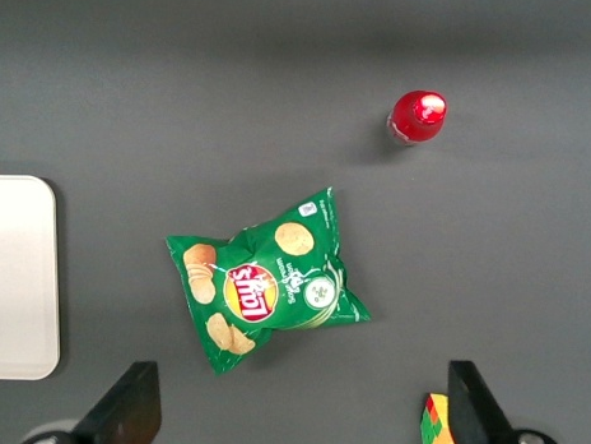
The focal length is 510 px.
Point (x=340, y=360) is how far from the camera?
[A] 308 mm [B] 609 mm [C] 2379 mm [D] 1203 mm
[B]
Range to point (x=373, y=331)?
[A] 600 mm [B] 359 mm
[A]
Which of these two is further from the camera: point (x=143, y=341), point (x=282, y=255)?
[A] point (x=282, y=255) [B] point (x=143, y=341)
[B]
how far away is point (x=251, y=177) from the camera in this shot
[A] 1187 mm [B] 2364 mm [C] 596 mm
[C]
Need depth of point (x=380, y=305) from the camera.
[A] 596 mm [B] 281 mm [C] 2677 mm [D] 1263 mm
[A]
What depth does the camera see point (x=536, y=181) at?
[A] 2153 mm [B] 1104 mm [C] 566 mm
[C]
